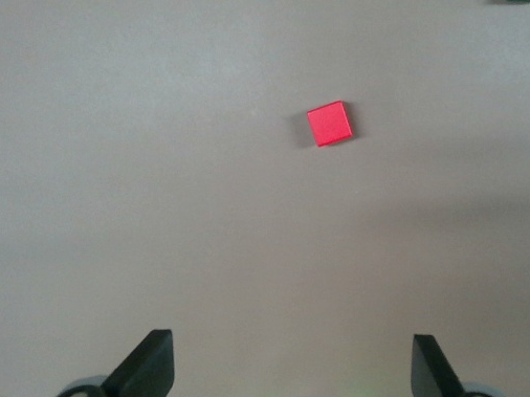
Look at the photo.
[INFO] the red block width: 4.9 cm
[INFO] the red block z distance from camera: 54.3 cm
